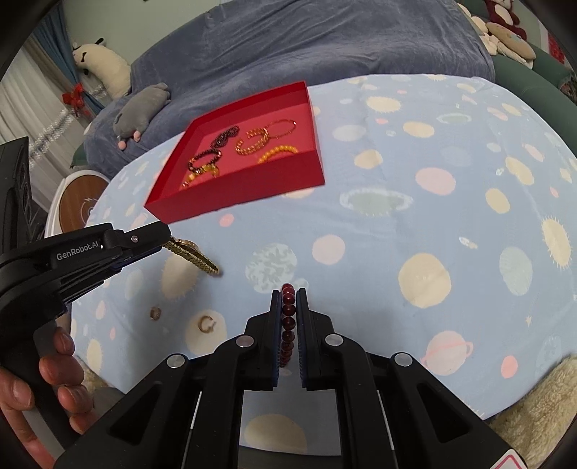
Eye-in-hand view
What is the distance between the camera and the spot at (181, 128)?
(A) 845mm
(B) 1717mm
A
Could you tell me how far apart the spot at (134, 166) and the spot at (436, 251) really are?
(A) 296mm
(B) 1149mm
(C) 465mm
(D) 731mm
D
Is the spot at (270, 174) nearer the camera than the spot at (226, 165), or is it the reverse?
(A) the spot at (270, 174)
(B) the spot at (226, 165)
A
